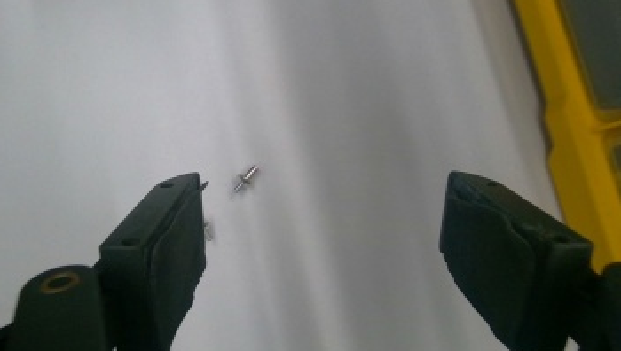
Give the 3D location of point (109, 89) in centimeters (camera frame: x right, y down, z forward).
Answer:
(-10.2, -4.4, 18.9)

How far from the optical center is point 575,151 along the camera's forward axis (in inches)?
8.35

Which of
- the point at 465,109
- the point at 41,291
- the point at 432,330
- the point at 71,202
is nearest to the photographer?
the point at 41,291

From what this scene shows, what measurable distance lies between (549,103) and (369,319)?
0.157m

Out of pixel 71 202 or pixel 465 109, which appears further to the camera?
pixel 465 109

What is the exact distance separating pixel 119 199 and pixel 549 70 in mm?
240

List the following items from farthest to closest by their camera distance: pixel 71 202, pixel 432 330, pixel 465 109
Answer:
pixel 465 109
pixel 432 330
pixel 71 202

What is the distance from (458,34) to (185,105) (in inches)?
6.48

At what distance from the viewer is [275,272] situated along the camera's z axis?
191mm

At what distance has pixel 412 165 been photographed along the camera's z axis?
0.215 meters

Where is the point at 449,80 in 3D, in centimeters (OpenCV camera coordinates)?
(8.0, -5.5, 22.8)

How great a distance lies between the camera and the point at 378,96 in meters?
0.217

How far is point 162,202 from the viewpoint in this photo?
0.079 meters

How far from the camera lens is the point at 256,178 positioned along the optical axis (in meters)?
0.197

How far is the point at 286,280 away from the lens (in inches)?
7.54

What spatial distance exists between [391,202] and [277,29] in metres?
0.114

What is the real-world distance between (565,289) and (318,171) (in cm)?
14.2

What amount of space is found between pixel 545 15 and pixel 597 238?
0.124m

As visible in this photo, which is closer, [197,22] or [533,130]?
[197,22]

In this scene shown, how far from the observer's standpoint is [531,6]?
225 mm

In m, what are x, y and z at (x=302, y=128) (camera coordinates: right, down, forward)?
(-0.005, -0.025, 0.206)

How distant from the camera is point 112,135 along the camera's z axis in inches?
7.31

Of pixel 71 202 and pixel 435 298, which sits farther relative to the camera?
pixel 435 298
